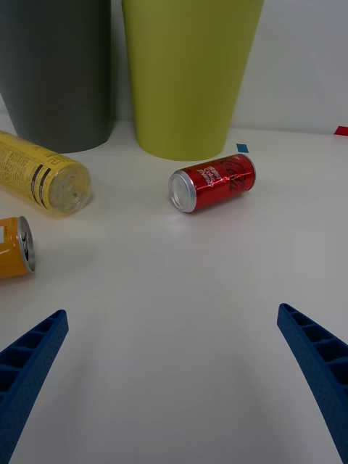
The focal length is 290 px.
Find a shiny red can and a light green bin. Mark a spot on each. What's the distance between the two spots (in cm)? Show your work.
Shiny red can: pixel (212, 181), depth ≈ 33.2 cm
Light green bin: pixel (190, 72), depth ≈ 36.9 cm
Difference in the image plane ≈ 15.1 cm
Depth difference = 36.9 − 33.2 = 3.7 cm
Straight-line distance = √(difference in the image plane² + depth difference²) = √(15.1² + 3.7²) = 15.5 cm
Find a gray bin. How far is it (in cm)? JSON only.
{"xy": [58, 69], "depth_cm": 37.6}
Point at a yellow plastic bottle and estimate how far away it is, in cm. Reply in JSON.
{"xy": [41, 180], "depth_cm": 29.6}
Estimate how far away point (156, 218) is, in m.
0.342
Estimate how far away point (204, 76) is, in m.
0.374
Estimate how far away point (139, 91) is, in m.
0.420
